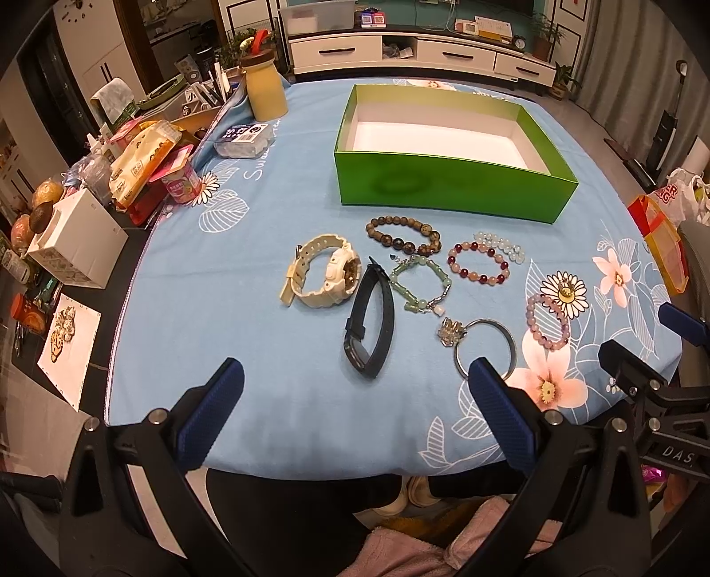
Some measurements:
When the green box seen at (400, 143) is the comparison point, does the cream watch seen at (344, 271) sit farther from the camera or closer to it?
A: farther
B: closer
B
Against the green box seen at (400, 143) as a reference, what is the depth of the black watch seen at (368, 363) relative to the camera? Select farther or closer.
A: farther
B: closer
B
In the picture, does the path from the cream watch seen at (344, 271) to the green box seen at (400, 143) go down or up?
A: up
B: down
A
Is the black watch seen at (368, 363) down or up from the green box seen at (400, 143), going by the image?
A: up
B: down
B
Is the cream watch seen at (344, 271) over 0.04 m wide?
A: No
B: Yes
B
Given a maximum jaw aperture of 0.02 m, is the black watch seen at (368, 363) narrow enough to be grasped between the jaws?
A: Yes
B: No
B
